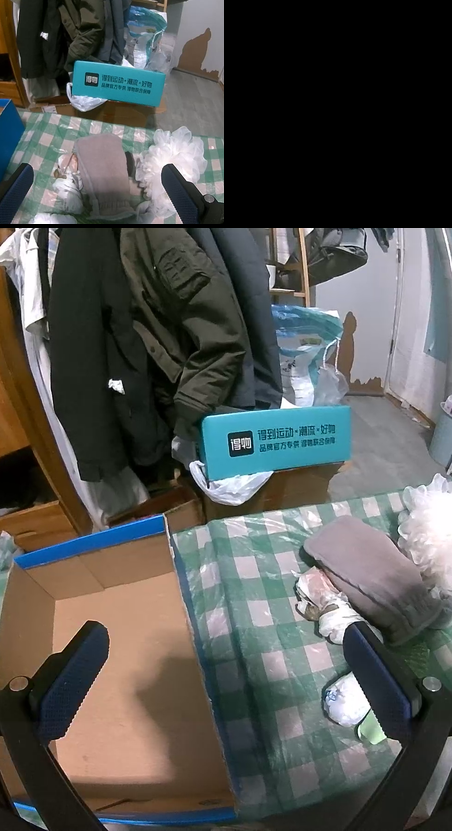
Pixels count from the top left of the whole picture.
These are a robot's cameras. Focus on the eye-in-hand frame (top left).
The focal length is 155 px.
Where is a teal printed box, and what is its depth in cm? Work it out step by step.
Position in the image: (117, 85)
Edges: (115, 100), (120, 65)
Apparent size = √((120 - 115)² + (100 - 65)²) = 35 px
Actual size ≈ 13.3 cm
Distance = focal length × actual size / apparent size = 155 × 13.3 / 35 = 58.9 cm
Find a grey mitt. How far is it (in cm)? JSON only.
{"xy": [104, 170], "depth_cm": 29.3}
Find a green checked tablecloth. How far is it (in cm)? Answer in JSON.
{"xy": [44, 135], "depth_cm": 38.8}
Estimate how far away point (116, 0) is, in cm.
38.6
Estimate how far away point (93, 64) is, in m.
0.527
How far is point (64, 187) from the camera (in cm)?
28.0
